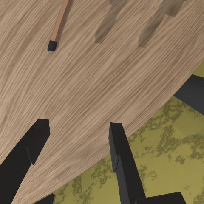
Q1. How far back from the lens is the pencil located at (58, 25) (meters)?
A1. 0.130

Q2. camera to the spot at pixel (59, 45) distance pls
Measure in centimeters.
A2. 14.6

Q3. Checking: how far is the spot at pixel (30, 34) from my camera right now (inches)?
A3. 5.5

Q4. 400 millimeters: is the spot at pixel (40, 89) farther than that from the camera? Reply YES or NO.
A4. NO

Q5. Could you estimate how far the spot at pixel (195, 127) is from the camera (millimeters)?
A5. 309

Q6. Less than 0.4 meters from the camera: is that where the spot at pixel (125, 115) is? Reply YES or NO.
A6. YES

